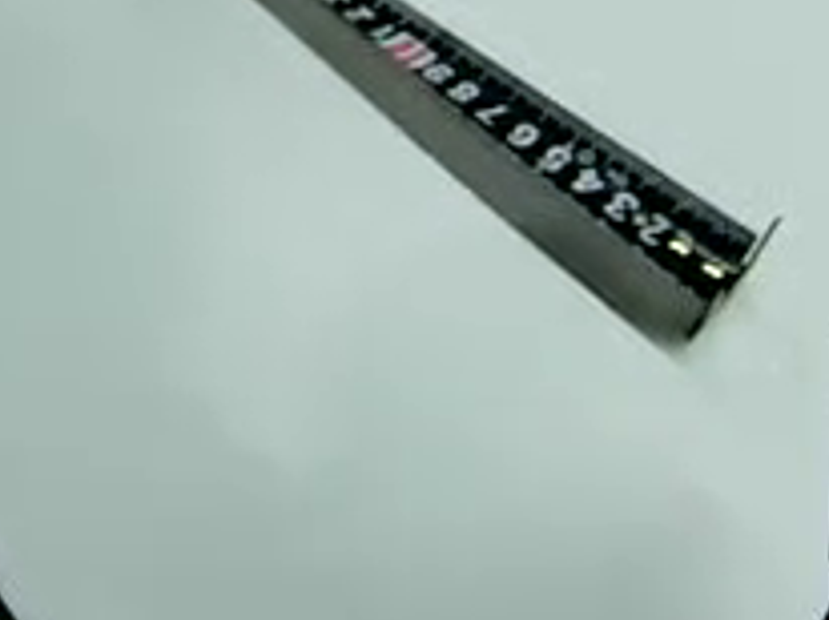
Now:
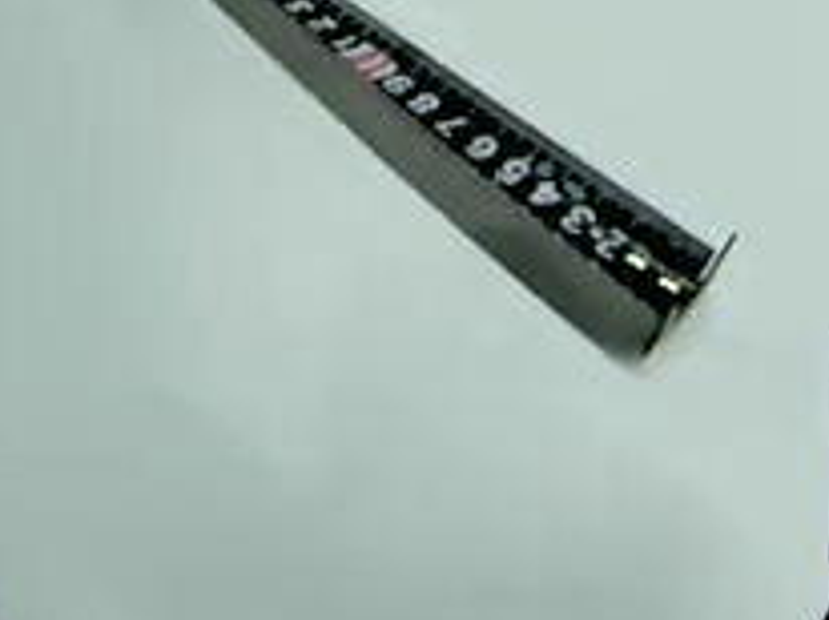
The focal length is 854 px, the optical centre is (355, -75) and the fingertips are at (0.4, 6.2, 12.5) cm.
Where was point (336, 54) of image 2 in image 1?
[373, 43]
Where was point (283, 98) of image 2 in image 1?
[318, 88]
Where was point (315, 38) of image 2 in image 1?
[352, 28]
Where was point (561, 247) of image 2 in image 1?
[605, 234]
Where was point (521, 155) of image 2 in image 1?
[562, 142]
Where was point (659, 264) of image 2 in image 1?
[702, 249]
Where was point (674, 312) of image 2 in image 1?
[718, 297]
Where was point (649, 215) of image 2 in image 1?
[691, 201]
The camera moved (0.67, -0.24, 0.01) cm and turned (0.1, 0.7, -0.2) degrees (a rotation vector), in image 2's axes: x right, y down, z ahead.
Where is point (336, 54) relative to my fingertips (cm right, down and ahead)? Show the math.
Match in image 1: (373, 43)
Lens distortion: small
With the camera's turn undone = (373, 43) rotated by (-0.1, -0.7, 0.2) degrees = (362, 45)
Disparity in x = 362 - 336 = 26 px
Pixels from centre = 362 - 355 = 7 px
Depth = (focal length · move right - pixels from centre · move ahead) / disparity = (854 · 0.67 - 7 · 0.01) / 26 = (572.18 - 0.07) / 26 = 572.11 / 26 = 22.0 cm
Right of the camera = (x - centre x) · depth / focal length = (336 - 355) · 22.0 / 854 = -0.5 cm
Down from the camera = (y - centre y) · depth / focal length = (54 - (-75)) · 22.0 / 854 = 3.3 cm
From the fingertips = (right, down, depth) - fingertips = (-0.5, 3.3, 22.0) - (0.4, 6.2, 12.5) = (-0.9, -2.9, 9.5) cm
Between the fingers? no
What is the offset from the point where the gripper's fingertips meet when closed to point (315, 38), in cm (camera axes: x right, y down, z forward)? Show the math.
Match in image 1: (352, 28)
Lens distortion: small
With the camera's turn undone = (352, 28) rotated by (-0.1, -0.7, 0.2) degrees = (341, 29)
Disparity in x = 341 - 315 = 26 px
Pixels from centre = 341 - 355 = -14 px
Depth = (focal length · move right - pixels from centre · move ahead) / disparity = (854 · 0.67 - (-14) · 0.01) / 26 = (572.18 - (-0.14)) / 26 = 572.32 / 26 = 22.0 cm
Right of the camera = (x - centre x) · depth / focal length = (315 - 355) · 22.0 / 854 = -1.0 cm
Down from the camera = (y - centre y) · depth / focal length = (38 - (-75)) · 22.0 / 854 = 2.9 cm
From the fingertips = (right, down, depth) - fingertips = (-1.0, 2.9, 22.0) - (0.4, 6.2, 12.5) = (-1.4, -3.3, 9.5) cm
Between the fingers? no
